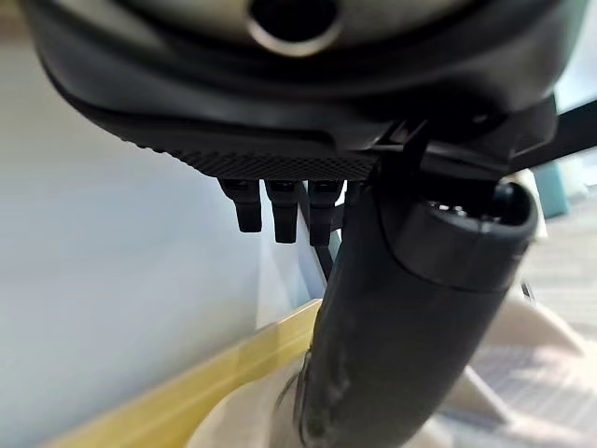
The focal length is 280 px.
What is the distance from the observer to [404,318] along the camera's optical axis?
0.073m

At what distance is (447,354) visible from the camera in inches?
3.01

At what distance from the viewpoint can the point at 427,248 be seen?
6.4 cm

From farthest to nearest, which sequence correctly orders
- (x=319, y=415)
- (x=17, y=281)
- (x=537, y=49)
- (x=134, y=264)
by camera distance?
(x=134, y=264)
(x=17, y=281)
(x=319, y=415)
(x=537, y=49)

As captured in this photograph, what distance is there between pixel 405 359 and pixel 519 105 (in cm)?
6.6

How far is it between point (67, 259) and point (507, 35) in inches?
9.57

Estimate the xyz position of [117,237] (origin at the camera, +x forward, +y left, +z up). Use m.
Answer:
(0.208, 0.143, -0.002)

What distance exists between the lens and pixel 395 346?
0.078 metres

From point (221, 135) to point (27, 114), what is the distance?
0.685 ft

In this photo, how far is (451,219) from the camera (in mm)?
61

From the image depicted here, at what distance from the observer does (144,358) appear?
20.9 centimetres

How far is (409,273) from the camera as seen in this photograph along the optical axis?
6.8 cm

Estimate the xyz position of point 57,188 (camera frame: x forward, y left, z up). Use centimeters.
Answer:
(18.7, 16.8, 3.0)

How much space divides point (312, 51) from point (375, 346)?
7.3cm

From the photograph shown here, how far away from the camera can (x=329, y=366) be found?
0.095 metres

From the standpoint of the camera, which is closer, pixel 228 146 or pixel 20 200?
pixel 228 146
